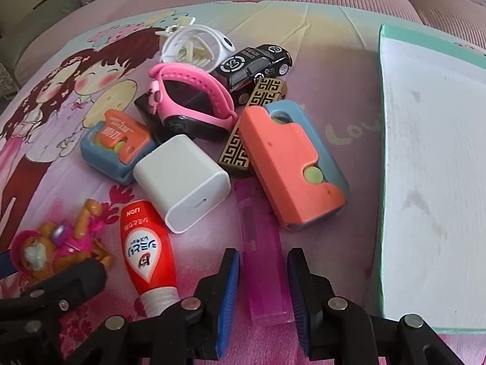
- If the arm must grab whichever item is horizontally nearer the right edge of the image, which does it take, the red tube or the black toy car?
= the black toy car
- Suppose the pink bottle near (261, 256) stays put and the pink watch gets nudged toward it. Seen from the camera, does the pink watch slide left or right?
= right
- If the red tube slid into the pink bottle near (261, 256), which way would the pink bottle near (261, 256) get knocked from the camera's view, left or right?
= right
